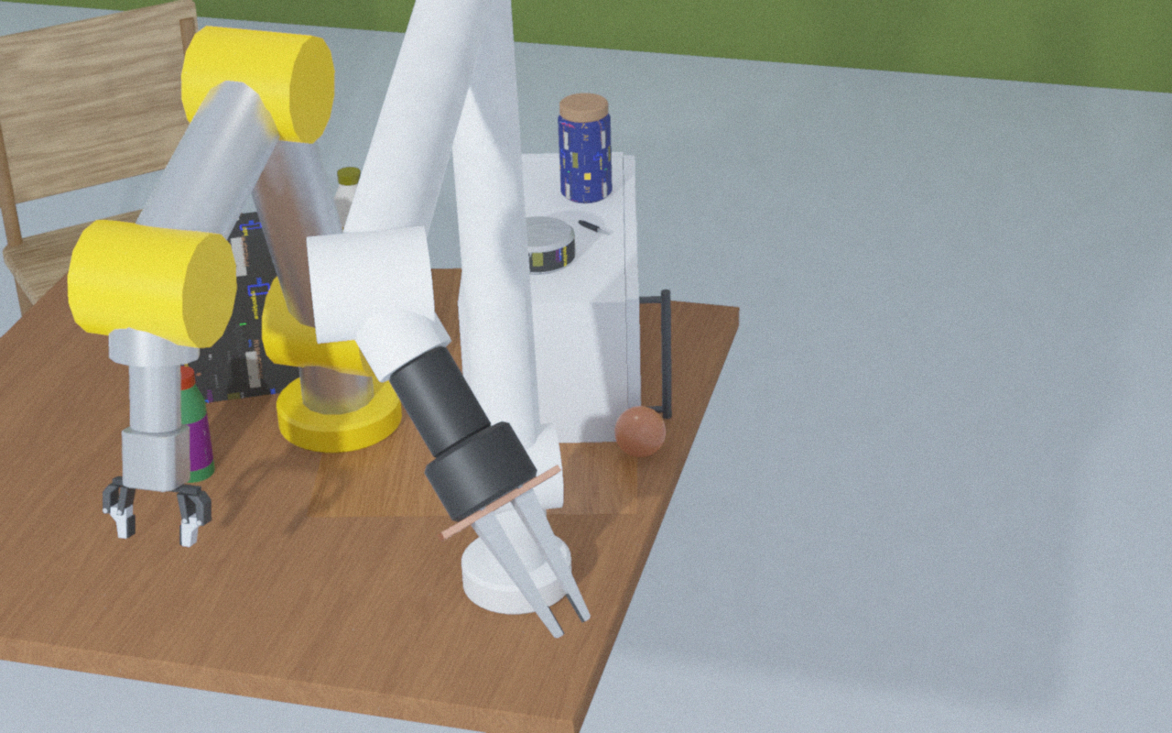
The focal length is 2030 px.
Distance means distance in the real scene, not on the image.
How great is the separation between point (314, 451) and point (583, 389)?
0.313 metres

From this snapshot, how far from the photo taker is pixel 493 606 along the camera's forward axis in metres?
2.013

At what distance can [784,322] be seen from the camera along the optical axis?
171.38 inches

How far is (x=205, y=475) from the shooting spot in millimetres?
2244

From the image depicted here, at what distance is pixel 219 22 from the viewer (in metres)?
6.036

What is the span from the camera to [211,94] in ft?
6.494

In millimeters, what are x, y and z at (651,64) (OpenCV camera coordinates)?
(183, -841, 5648)

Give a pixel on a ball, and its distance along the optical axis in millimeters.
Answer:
[640, 432], 2224 millimeters

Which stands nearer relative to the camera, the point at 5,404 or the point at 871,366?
the point at 5,404

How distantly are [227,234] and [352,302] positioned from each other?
430 mm

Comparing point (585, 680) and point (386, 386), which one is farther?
point (386, 386)

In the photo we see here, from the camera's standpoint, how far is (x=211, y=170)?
1918 millimetres

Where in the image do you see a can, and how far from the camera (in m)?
(549, 245), 2.246 m

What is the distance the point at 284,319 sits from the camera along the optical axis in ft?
7.331

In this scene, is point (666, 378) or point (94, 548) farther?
point (666, 378)

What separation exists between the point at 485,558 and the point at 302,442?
1.158ft

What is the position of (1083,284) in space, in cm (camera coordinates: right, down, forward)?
(109.6, -18.0, 446.0)

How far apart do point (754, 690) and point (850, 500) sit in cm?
58.3

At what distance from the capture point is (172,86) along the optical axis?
3770mm
